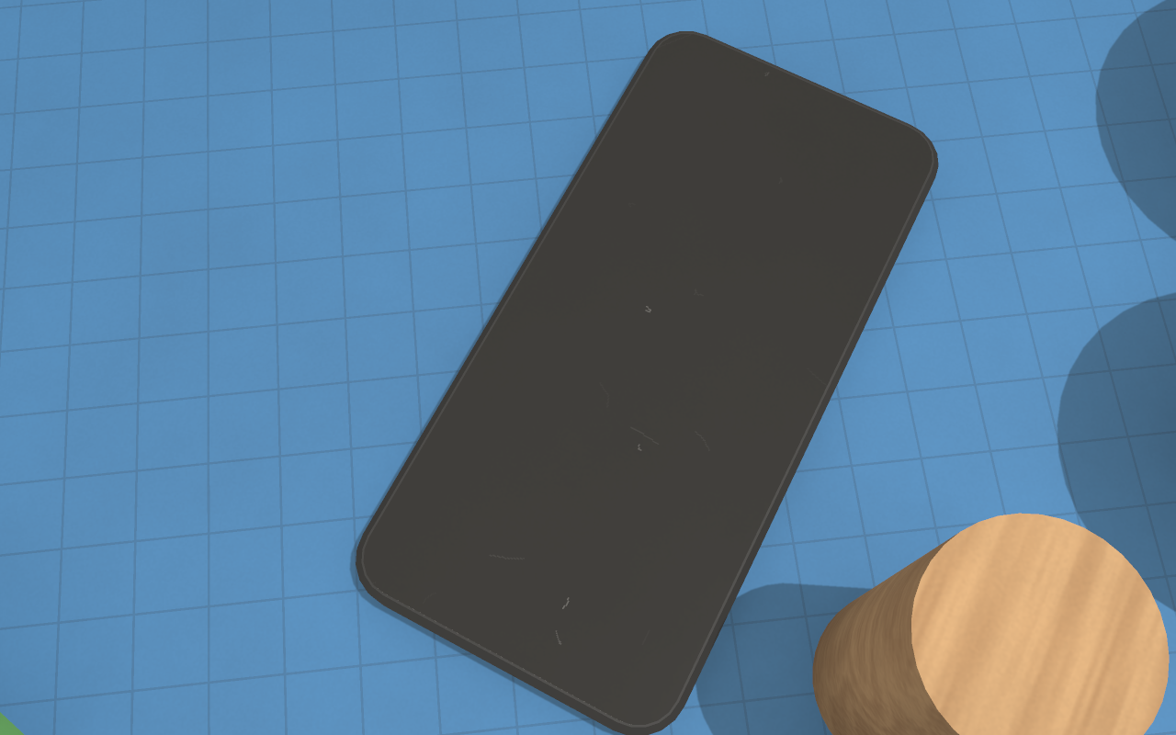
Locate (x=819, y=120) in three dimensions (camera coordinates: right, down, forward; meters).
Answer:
(0.056, -0.060, 0.283)

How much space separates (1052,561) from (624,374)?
10.8cm

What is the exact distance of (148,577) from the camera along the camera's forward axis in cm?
25.4

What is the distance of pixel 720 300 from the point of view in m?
0.27

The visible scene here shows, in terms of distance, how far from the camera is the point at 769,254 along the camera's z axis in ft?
0.89

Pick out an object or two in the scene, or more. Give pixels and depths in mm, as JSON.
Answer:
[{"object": "cylinder", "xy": [999, 640], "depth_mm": 174}]

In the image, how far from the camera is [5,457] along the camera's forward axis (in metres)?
0.26

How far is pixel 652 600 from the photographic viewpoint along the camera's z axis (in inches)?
9.63

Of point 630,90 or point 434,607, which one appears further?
point 630,90

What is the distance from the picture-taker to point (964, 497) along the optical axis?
0.26 m

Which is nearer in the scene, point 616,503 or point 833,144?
point 616,503

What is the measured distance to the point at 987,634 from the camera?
17.4 centimetres

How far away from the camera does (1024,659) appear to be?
6.80 inches

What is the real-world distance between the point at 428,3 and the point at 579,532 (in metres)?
0.15

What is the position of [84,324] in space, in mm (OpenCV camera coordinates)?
(-118, -10, 273)

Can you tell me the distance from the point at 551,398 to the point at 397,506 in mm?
41

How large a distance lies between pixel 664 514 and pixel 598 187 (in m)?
0.08

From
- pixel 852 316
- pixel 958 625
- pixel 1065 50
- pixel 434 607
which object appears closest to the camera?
pixel 958 625
